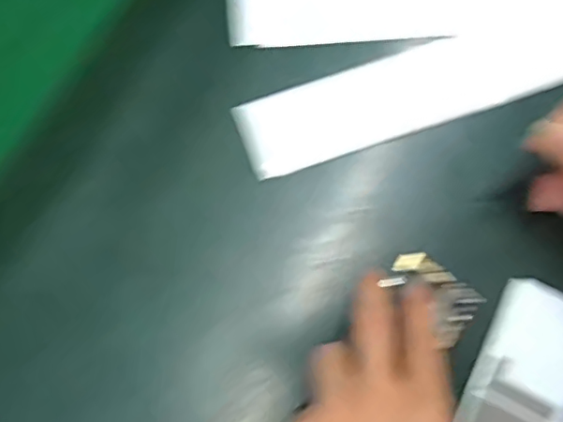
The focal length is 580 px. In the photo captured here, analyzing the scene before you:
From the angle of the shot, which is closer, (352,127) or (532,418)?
(532,418)

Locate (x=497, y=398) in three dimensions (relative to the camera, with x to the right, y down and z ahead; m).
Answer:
(0.114, 0.097, 0.309)

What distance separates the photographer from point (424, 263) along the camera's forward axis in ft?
1.062

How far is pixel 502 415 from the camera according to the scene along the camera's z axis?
1.010ft

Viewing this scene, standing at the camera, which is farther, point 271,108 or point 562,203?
point 271,108

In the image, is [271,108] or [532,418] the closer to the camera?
[532,418]

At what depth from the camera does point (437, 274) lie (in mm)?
323

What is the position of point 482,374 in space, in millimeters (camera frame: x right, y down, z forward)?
(107, 86, 311)

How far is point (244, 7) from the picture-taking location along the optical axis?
14.34 inches

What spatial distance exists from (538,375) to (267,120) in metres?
0.203

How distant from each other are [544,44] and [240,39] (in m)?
0.194

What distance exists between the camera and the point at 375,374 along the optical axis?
0.260 meters

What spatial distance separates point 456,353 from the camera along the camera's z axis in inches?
12.41

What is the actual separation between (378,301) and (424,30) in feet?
0.583

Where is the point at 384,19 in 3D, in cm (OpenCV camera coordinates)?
(6.5, -12.2, 36.3)

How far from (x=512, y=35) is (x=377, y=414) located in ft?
0.823

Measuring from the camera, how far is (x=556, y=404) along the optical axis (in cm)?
30.7

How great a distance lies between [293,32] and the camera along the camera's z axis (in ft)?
1.186

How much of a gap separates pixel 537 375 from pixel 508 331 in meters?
0.026

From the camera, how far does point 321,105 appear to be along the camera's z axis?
13.80 inches

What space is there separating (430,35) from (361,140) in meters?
0.083
